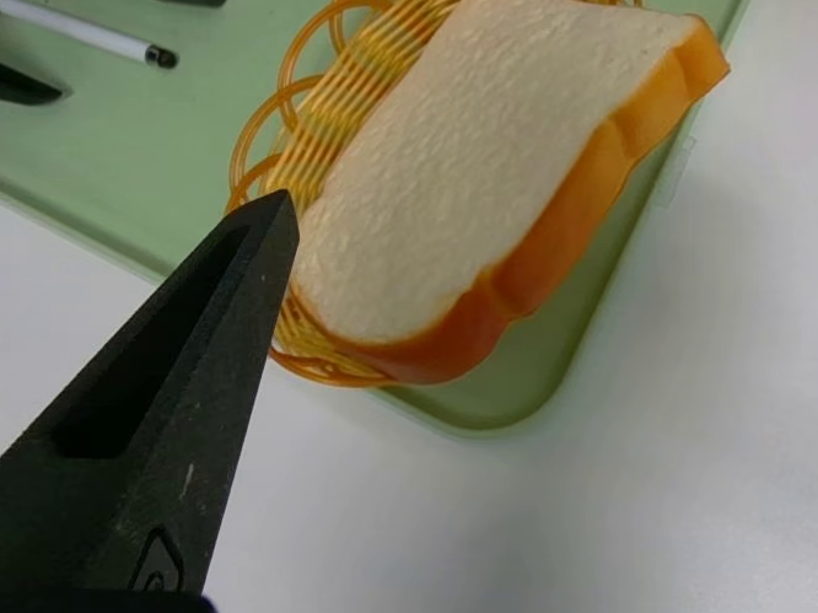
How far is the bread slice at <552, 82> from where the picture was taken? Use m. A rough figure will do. About 0.24 m.
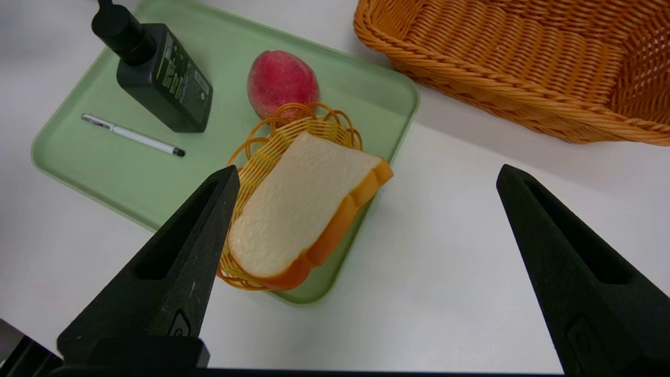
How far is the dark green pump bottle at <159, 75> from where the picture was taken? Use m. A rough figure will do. About 0.29 m.
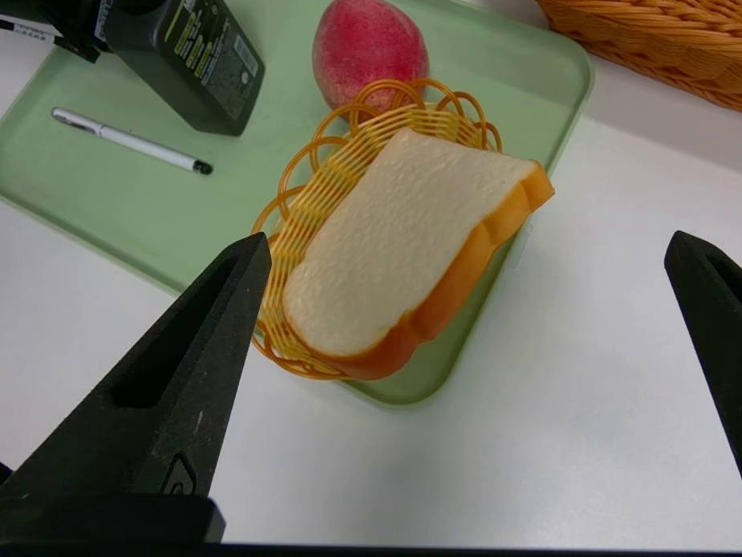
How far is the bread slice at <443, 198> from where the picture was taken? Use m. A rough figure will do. About 0.26 m.
